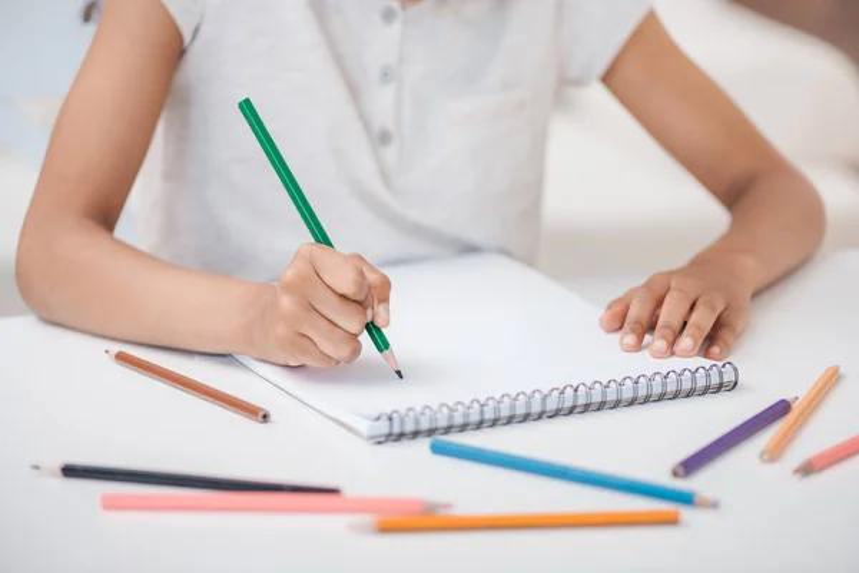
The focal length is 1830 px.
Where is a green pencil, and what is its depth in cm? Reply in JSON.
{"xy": [305, 212], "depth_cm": 107.9}
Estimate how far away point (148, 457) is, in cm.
96.6
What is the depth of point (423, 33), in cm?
141.2
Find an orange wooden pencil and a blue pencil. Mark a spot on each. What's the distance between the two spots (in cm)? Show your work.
Orange wooden pencil: pixel (524, 522), depth ≈ 89.1 cm
Blue pencil: pixel (567, 473), depth ≈ 94.2 cm
Difference across the image ≈ 3.1 cm
Depth difference = 94.2 - 89.1 = 5.1 cm
Distance = √(difference across the image² + depth difference²) = √(3.1² + 5.1²) = 6.0 cm
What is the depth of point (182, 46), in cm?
132.2
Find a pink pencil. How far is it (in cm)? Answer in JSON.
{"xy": [268, 503], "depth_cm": 90.5}
